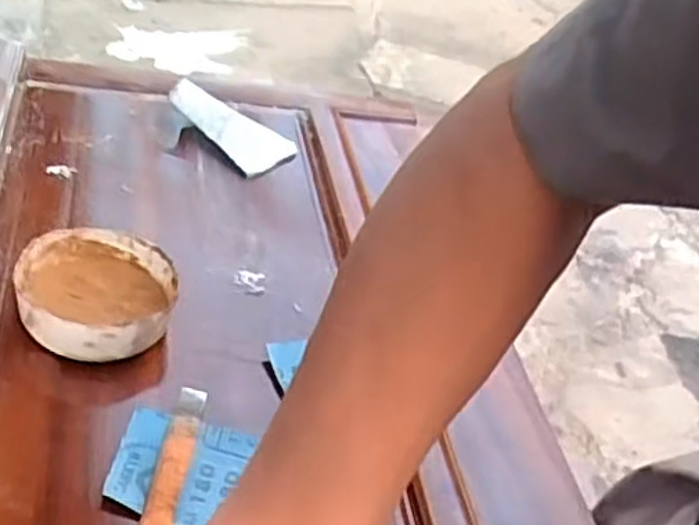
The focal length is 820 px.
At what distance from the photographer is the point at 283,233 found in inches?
26.07

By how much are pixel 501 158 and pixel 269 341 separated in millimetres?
266

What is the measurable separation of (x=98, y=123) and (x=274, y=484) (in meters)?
0.511

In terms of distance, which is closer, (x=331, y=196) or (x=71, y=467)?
(x=71, y=467)

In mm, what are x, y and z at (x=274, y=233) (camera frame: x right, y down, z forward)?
(-61, -24, 661)

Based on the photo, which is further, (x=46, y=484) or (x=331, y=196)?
(x=331, y=196)

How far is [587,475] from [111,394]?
1371 mm

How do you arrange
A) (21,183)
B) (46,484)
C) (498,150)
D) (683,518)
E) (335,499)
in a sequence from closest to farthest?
1. (335,499)
2. (498,150)
3. (46,484)
4. (683,518)
5. (21,183)

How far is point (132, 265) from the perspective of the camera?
1.860ft

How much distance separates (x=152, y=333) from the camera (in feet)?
1.678

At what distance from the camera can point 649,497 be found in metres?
0.543

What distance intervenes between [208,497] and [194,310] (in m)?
0.151

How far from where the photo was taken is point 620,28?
314 millimetres

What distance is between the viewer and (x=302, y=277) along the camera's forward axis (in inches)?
24.34

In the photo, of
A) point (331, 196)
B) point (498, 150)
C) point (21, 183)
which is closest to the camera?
point (498, 150)

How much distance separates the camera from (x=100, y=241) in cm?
55.6

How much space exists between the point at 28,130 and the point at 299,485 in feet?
1.673

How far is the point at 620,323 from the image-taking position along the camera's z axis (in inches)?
87.38

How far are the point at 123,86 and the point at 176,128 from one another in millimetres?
103

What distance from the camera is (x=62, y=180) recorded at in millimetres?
651

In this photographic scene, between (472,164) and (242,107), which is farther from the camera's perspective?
(242,107)

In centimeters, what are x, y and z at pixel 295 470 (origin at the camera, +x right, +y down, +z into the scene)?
(-2.1, 7.7, 31.1)

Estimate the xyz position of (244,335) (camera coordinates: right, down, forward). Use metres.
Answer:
(-0.073, 0.051, 0.566)
